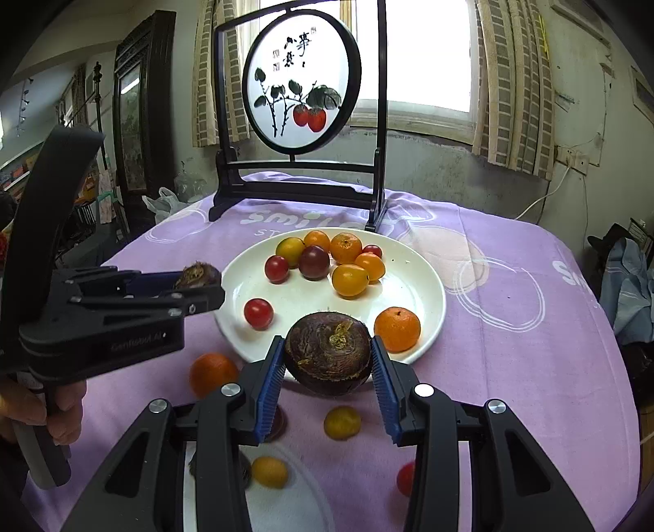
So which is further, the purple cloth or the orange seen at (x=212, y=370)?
The purple cloth is deeper.

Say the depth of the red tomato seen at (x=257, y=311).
The depth is 0.237 meters.

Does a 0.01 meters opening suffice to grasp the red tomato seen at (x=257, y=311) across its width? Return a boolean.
false

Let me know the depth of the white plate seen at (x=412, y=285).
Estimated at 0.300 meters.

